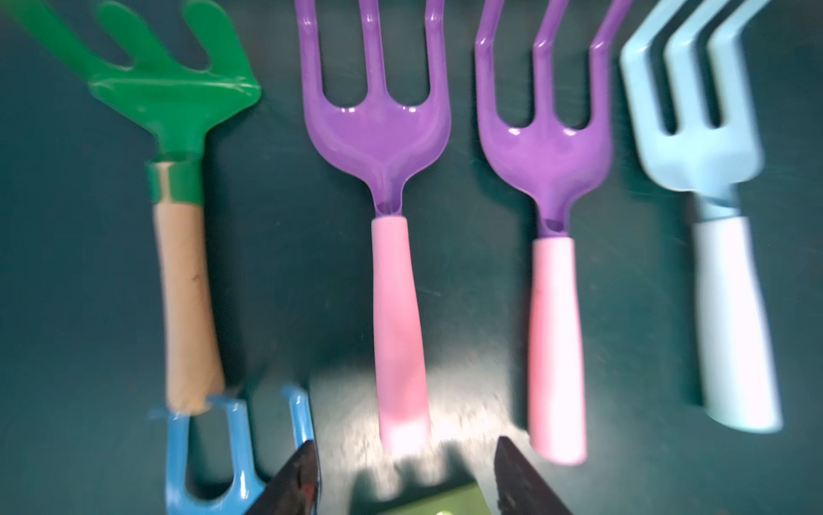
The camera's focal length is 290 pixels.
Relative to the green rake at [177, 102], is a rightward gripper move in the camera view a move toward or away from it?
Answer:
away from
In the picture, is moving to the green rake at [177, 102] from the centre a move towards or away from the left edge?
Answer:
towards
